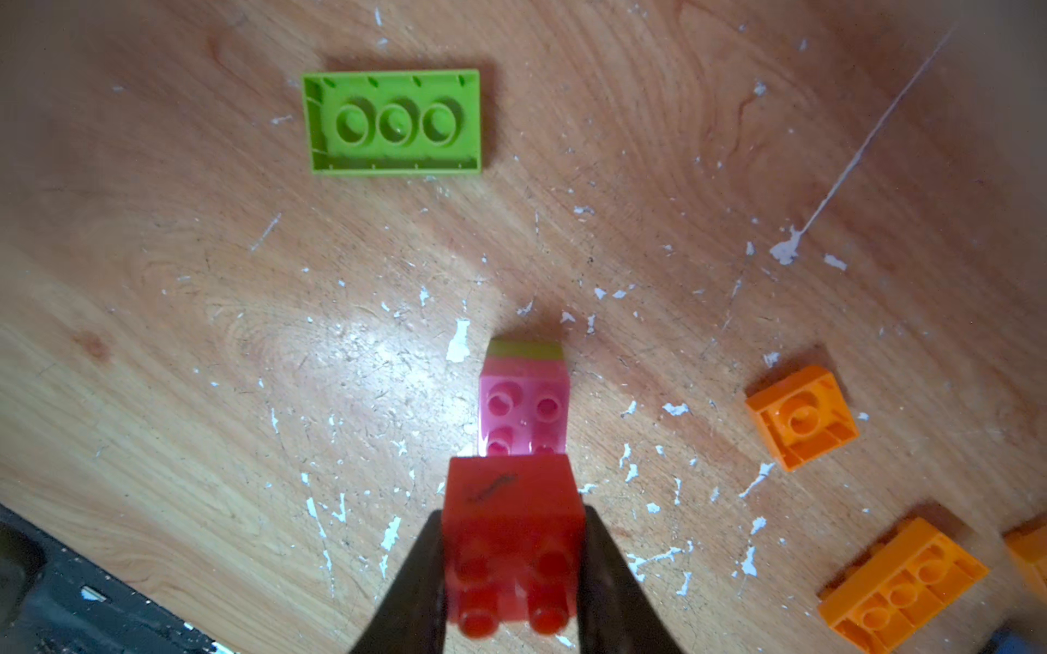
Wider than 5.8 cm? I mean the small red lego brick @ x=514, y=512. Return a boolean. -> false
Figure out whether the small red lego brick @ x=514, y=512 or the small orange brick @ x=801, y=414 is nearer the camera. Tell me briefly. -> It's the small red lego brick.
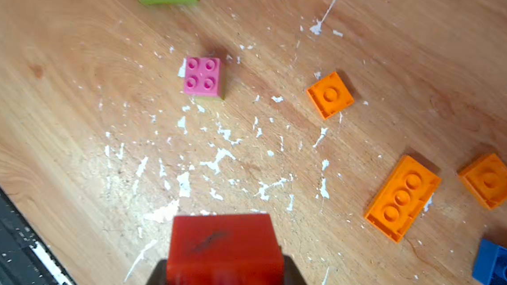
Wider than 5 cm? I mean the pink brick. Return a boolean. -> false
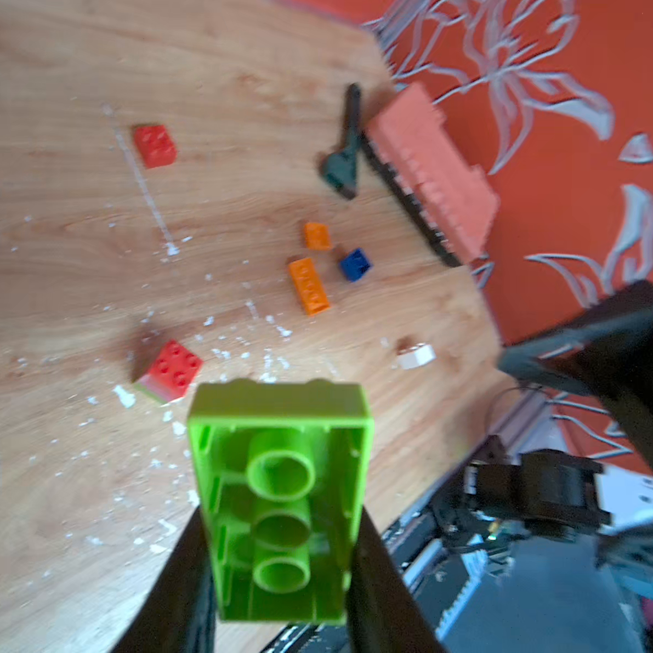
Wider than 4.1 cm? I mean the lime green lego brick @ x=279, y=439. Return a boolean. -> false
